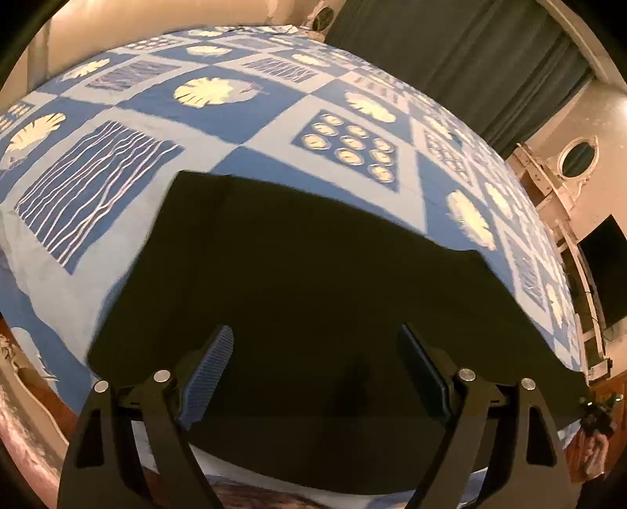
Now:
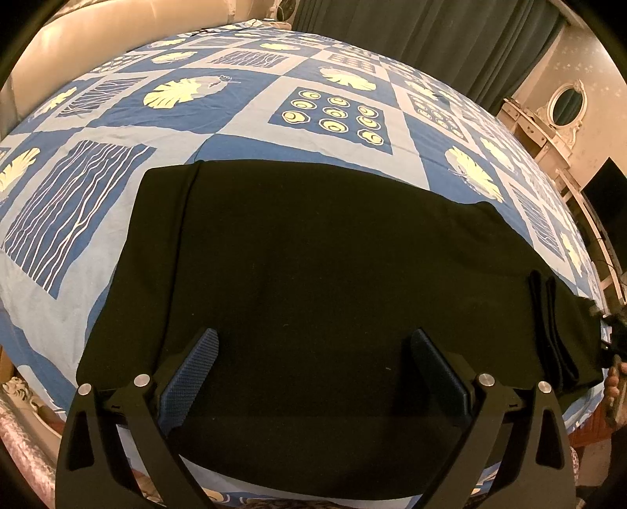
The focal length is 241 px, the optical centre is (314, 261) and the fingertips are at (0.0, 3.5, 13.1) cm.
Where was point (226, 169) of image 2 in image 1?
[252, 188]
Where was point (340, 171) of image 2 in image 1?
[347, 209]
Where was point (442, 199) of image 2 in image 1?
[435, 244]
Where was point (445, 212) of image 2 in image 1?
[437, 256]
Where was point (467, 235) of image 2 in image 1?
[455, 279]
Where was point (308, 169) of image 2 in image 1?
[320, 204]
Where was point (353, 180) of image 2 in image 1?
[359, 217]
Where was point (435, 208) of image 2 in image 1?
[428, 252]
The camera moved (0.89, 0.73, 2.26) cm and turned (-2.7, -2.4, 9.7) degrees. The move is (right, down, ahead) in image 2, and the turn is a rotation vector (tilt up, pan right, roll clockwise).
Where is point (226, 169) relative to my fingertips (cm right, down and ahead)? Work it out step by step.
In image 1: (252, 188)
Lens distortion: too large to triangulate
Depth ≈ 13.7 cm
Right of the camera ≈ -5.5 cm
Down from the camera ≈ -5.8 cm
Offset = (right, down, depth) − fingertips = (-5.5, -5.8, 13.7) − (0.0, 3.5, 13.1) = (-5.5, -9.3, 0.6) cm
Between the fingers? no
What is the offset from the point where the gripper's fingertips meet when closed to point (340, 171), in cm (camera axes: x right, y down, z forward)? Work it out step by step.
In image 1: (347, 209)
Lens distortion: too large to triangulate
Depth ≈ 15.7 cm
Right of the camera ≈ 1.8 cm
Down from the camera ≈ -6.2 cm
Offset = (right, down, depth) − fingertips = (1.8, -6.2, 15.7) − (0.0, 3.5, 13.1) = (1.8, -9.7, 2.6) cm
Between the fingers? no
